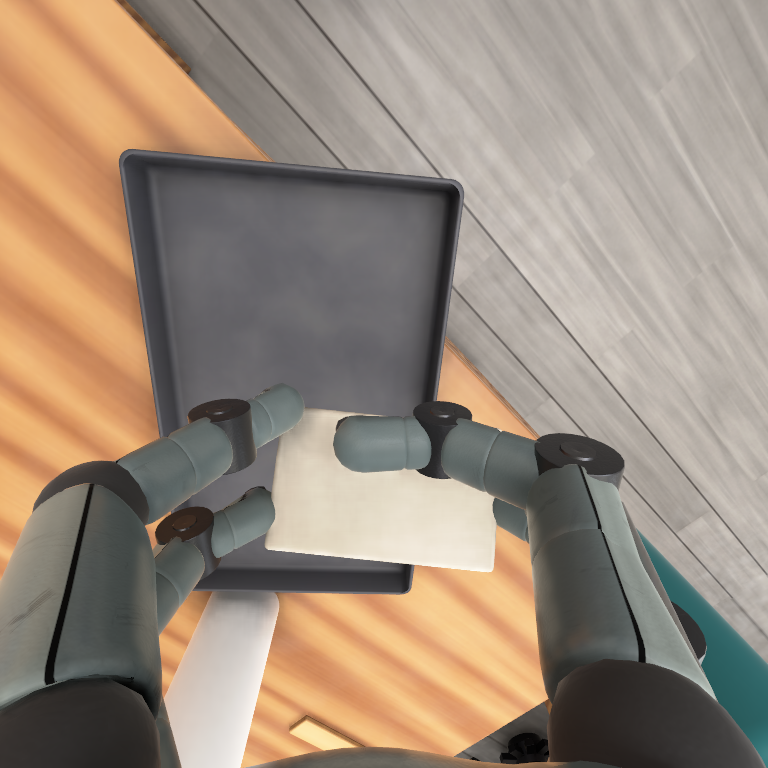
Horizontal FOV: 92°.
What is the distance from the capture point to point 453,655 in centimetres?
36.2

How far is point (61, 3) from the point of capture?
0.601 feet

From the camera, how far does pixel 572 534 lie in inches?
2.24

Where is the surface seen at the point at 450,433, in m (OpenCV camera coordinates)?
(0.017, 0.013, 0.092)

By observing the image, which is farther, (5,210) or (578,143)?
(578,143)

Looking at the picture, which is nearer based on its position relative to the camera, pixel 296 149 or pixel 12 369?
pixel 12 369

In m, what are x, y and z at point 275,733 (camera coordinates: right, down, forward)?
(-0.116, 0.374, 0.392)

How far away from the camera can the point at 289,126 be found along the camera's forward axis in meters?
0.835

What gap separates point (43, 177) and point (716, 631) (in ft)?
1.453

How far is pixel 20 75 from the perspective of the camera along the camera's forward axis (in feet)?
0.630

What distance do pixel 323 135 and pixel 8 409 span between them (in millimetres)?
843

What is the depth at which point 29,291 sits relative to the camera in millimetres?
229

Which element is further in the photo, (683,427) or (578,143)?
(683,427)

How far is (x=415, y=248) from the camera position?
22.7cm

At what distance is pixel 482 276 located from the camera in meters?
0.968

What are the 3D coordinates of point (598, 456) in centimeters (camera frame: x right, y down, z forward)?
(4.5, 1.5, 7.7)

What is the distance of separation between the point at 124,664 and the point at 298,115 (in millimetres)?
1027

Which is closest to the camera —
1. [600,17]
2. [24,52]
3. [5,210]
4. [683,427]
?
[24,52]

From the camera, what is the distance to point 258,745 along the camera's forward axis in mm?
398

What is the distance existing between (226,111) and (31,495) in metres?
0.885

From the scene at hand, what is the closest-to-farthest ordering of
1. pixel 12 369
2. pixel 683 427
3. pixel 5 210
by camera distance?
1. pixel 5 210
2. pixel 12 369
3. pixel 683 427

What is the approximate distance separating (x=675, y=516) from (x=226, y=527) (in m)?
1.630

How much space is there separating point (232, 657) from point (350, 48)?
1.061 meters
